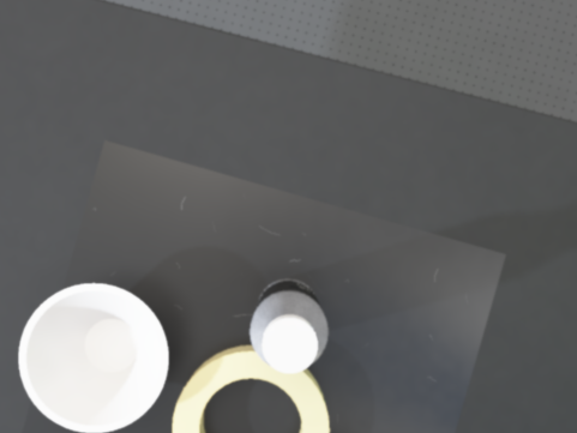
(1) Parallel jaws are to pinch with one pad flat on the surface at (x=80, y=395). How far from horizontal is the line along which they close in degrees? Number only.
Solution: 30
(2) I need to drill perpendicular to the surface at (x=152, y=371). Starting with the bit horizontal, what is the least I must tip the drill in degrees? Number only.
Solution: 30
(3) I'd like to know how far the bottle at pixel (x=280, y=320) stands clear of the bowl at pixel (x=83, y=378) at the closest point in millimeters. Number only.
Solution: 62
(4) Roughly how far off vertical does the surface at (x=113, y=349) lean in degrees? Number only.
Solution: 90
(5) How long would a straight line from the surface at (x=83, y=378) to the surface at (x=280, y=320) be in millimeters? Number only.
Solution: 202
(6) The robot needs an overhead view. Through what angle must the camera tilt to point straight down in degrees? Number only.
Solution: 1
